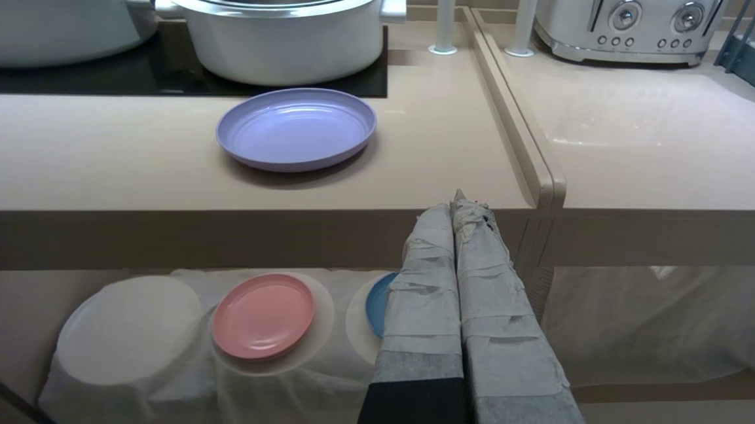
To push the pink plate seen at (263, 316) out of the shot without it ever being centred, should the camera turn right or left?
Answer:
Right
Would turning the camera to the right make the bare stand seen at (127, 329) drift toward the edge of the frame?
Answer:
Yes
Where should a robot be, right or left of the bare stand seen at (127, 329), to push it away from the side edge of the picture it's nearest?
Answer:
Left
